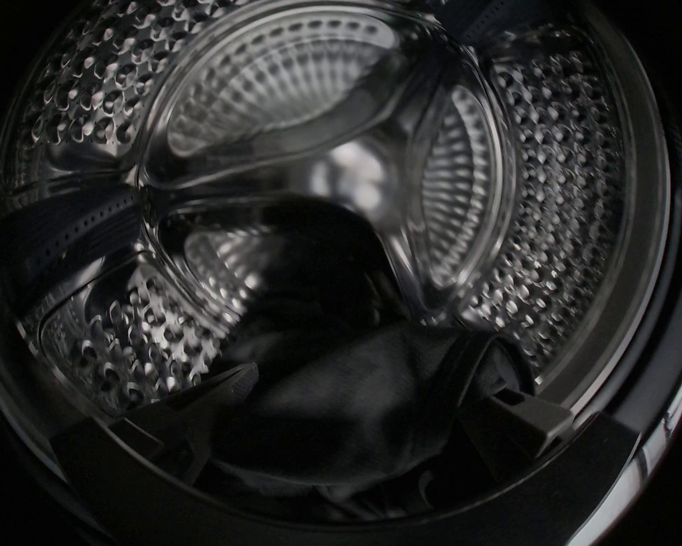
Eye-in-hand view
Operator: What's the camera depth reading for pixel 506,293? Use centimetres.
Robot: 20.2
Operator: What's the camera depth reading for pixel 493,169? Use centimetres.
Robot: 20.8
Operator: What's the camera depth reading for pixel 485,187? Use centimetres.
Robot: 22.2
